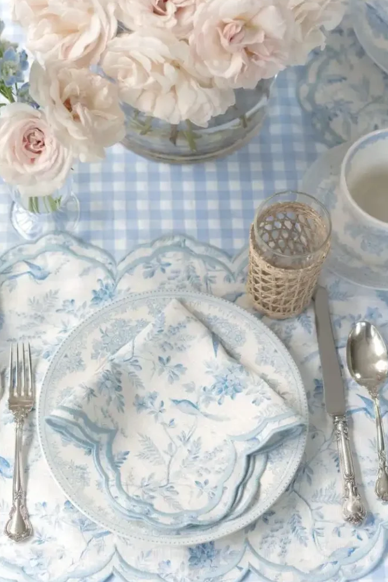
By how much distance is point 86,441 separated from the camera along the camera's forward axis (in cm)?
71

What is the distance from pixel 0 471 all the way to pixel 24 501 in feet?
0.14

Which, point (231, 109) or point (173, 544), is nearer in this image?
point (173, 544)

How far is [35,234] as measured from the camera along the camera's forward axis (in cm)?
86

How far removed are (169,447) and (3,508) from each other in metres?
0.19

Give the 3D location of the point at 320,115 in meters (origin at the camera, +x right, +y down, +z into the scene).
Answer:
(0.17, -0.24, 0.93)

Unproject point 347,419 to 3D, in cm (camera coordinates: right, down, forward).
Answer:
(17, 14, 78)

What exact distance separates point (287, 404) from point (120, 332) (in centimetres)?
20

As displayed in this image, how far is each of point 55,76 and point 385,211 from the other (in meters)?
0.43

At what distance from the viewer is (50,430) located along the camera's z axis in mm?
725

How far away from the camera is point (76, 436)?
2.33 ft

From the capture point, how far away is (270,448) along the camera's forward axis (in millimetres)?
715

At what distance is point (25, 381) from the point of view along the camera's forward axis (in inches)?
30.3

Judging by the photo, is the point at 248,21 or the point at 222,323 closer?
the point at 248,21

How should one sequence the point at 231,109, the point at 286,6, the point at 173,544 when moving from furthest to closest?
1. the point at 231,109
2. the point at 173,544
3. the point at 286,6

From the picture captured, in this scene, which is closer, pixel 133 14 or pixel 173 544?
pixel 133 14

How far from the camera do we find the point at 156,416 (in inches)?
29.2

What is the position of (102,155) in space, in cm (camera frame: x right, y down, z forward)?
(-8, -12, 62)

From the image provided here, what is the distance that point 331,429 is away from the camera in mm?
770

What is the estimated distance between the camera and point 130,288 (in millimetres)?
839

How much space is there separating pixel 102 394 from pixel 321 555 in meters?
0.28

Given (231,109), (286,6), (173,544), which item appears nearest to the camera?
(286,6)

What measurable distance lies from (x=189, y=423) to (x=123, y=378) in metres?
0.09
